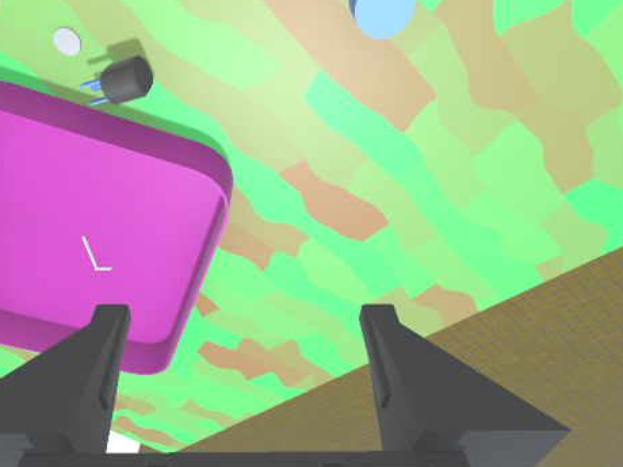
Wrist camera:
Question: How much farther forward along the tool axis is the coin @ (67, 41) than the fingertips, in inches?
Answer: 8.4 in forward.

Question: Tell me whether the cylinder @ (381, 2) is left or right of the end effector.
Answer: Should be right.

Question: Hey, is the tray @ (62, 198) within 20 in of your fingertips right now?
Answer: Yes.

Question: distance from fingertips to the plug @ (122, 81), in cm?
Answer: The fingertips are 19.6 cm from the plug @ (122, 81).

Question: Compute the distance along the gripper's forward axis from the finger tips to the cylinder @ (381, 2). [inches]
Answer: 6.8 in from the fingertips.

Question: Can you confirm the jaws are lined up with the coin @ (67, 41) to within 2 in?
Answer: No.

